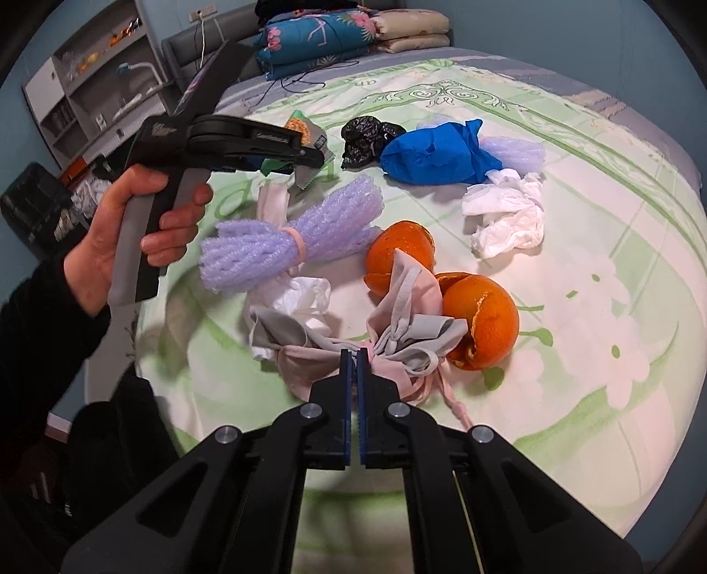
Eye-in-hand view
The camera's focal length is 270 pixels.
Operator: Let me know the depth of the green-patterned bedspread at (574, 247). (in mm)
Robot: 170 millimetres
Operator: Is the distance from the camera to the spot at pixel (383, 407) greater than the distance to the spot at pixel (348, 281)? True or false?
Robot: false
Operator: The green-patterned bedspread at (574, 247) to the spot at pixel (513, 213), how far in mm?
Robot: 68 millimetres
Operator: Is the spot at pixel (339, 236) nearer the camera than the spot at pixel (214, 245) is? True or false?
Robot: false
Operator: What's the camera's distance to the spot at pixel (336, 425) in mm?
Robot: 77 millimetres
